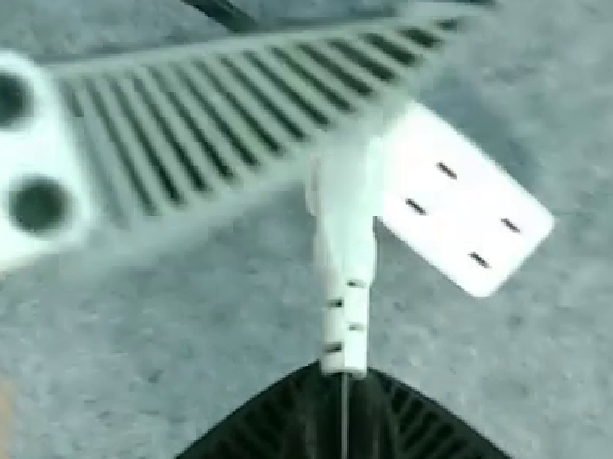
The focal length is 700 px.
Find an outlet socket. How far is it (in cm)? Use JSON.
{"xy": [464, 224], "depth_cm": 17.2}
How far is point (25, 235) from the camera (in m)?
0.07
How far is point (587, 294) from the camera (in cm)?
19.9
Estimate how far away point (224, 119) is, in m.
0.08
